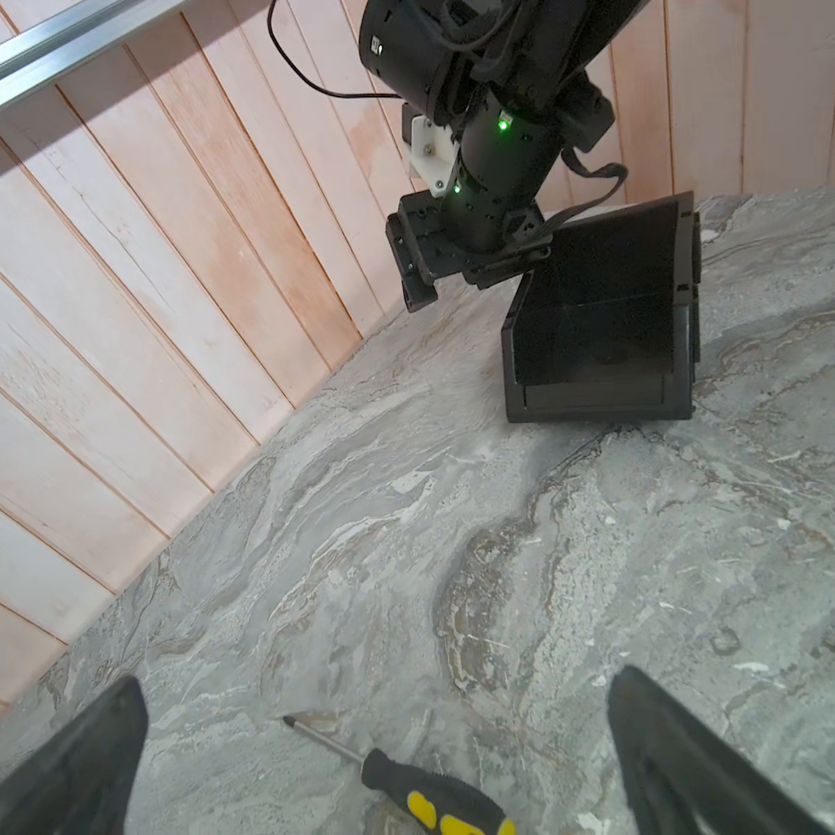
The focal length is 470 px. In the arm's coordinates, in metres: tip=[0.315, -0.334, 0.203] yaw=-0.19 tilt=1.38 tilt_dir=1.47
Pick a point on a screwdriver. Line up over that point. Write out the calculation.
Screwdriver: at (453, 810)
Where the gripper would land: below the image
Error right in the image ≈ -0.044 m
Error up in the image ≈ 0.021 m
Image right, in the arm's axes = (cos(yaw), sin(yaw)) = (cos(-0.19), sin(-0.19)) = (0.982, -0.189)
Image up, in the arm's axes = (-sin(yaw), cos(yaw)) = (0.189, 0.982)
Move = error right × image right + error up × image up = -0.044 × (0.982, -0.189) + 0.021 × (0.189, 0.982) = (-0.039, 0.029) m
New position = tip + move = (0.315, -0.334) + (-0.039, 0.029) = (0.276, -0.305) m
Length of the move = √((-0.039)² + 0.029²) = 0.049 m
Lined up before the move (within 0.02 m)? 0.049 ≥ 0.02, so no
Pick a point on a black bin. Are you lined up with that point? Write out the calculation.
Black bin: at (601, 335)
Where the gripper would land: below the image
Error right in the image ≈ 0.130 m
Error up in the image ≈ 0.322 m
Image right, in the arm's axes = (cos(yaw), sin(yaw)) = (cos(-0.19), sin(-0.19)) = (0.982, -0.189)
Image up, in the arm's axes = (-sin(yaw), cos(yaw)) = (0.189, 0.982)
Move = error right × image right + error up × image up = 0.130 × (0.982, -0.189) + 0.322 × (0.189, 0.982) = (0.189, 0.292) m
New position = tip + move = (0.315, -0.334) + (0.189, 0.292) = (0.504, -0.042) m
Length of the move = √(0.189² + 0.292²) = 0.348 m
Lined up (within 0.02 m)? 0.348 ≥ 0.02, so no
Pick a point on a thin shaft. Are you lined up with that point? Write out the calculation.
Thin shaft: at (295, 723)
Where the gripper would land: below the image
Error right in the image ≈ -0.150 m
Error up in the image ≈ 0.079 m
Image right, in the arm's axes = (cos(yaw), sin(yaw)) = (cos(-0.19), sin(-0.19)) = (0.982, -0.189)
Image up, in the arm's axes = (-sin(yaw), cos(yaw)) = (0.189, 0.982)
Move = error right × image right + error up × image up = -0.150 × (0.982, -0.189) + 0.079 × (0.189, 0.982) = (-0.132, 0.106) m
New position = tip + move = (0.315, -0.334) + (-0.132, 0.106) = (0.183, -0.228) m
Length of the move = √((-0.132)² + 0.106²) = 0.169 m
Lined up (within 0.02 m)? 0.169 ≥ 0.02, so no
